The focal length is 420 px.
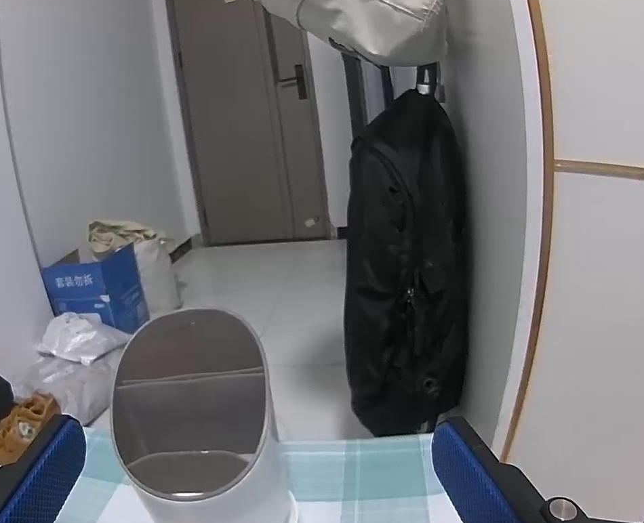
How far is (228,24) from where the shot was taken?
2.26m

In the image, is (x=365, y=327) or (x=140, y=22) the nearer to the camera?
(x=365, y=327)

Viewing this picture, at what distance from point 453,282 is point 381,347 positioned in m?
0.12

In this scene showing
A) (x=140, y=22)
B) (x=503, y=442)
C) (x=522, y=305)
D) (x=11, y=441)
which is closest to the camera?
(x=522, y=305)

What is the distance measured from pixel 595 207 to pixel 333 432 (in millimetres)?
860

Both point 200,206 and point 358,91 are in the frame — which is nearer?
point 358,91

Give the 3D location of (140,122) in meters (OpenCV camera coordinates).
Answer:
(-0.982, -0.796, 2.089)

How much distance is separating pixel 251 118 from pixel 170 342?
2.40m

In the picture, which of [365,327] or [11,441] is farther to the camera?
[11,441]

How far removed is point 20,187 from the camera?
1.19m

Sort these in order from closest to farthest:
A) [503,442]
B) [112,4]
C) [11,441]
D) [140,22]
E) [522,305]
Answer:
[522,305], [503,442], [11,441], [112,4], [140,22]

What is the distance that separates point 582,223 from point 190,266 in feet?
7.54

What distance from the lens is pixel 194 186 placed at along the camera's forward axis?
261.2cm

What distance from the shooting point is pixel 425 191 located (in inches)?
17.90

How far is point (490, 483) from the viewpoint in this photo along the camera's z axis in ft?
0.26

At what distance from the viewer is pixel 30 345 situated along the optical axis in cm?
118.6

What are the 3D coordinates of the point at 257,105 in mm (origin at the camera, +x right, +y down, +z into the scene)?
(-374, -969, 2436)

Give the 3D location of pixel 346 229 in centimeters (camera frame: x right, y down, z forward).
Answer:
(15.4, -20.3, 264.9)

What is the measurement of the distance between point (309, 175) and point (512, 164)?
7.537ft

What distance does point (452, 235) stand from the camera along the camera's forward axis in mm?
475

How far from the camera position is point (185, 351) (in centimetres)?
28.9

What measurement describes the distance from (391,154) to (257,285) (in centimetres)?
159.2

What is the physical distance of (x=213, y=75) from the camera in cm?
238.4
